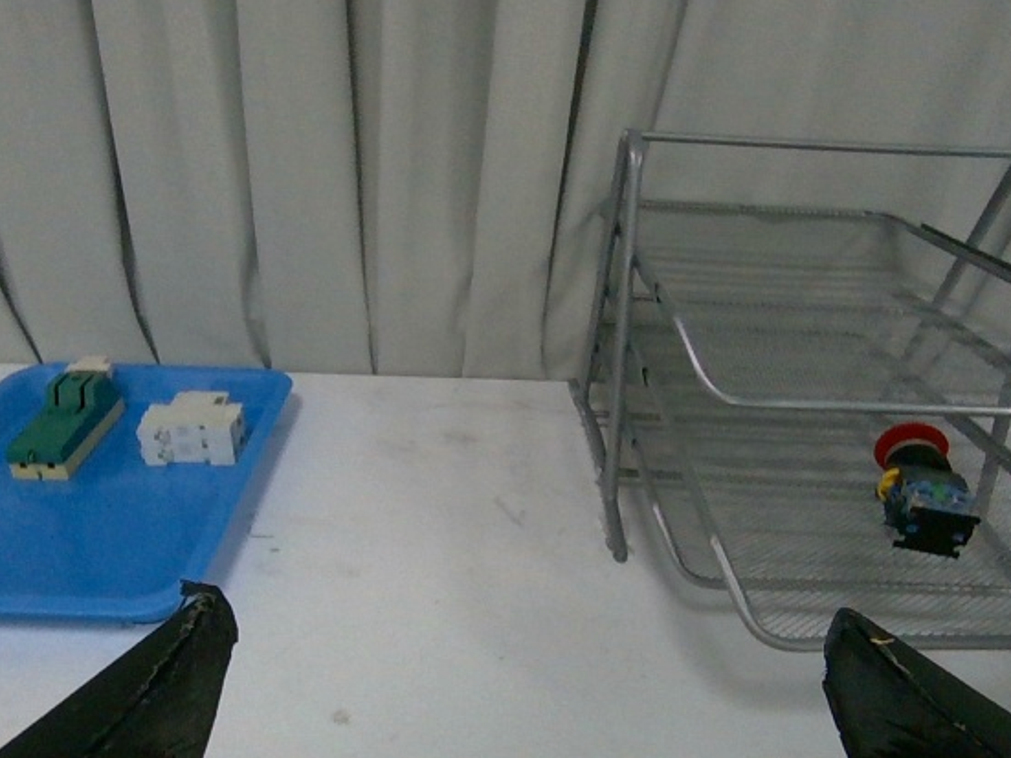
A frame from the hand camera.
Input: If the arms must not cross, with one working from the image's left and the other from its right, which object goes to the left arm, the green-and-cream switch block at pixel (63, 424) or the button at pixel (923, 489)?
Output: The green-and-cream switch block.
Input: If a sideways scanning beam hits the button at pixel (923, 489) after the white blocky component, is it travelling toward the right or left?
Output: Right.
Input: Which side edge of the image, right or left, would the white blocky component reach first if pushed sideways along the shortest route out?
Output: Left.
